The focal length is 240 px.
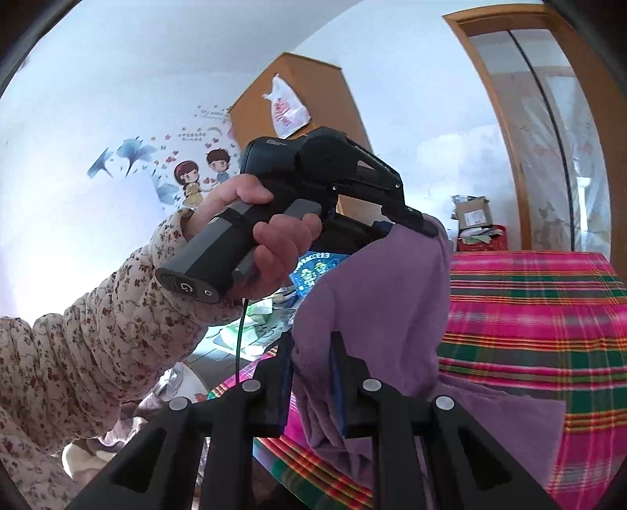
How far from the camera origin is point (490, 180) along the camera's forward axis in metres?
1.071

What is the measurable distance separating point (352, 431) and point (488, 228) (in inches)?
58.98

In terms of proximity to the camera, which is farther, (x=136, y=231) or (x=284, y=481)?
(x=136, y=231)

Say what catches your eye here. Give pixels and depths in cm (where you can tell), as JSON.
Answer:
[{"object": "plaid bed", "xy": [541, 314]}, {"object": "floral sleeve", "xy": [98, 334]}, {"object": "wardrobe", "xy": [331, 98], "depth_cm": 129.2}, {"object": "purple garment", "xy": [376, 306]}]

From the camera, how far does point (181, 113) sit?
1402mm

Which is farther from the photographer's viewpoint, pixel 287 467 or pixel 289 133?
pixel 289 133

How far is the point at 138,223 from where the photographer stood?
1315 mm

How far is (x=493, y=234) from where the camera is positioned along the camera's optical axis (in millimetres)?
1058

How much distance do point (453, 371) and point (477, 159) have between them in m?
1.410

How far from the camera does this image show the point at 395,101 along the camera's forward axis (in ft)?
4.171

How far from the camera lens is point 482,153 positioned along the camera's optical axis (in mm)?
1034

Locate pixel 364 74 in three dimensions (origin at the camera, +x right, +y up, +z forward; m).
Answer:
(0.403, 1.497, 1.304)

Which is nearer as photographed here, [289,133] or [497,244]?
[497,244]

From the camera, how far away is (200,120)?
1.523 meters

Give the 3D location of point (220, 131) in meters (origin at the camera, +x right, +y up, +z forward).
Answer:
(-0.746, 1.195, 1.651)

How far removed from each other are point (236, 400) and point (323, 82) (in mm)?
1786

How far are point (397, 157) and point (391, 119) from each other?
0.288 metres

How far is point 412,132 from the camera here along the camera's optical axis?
51.55 inches
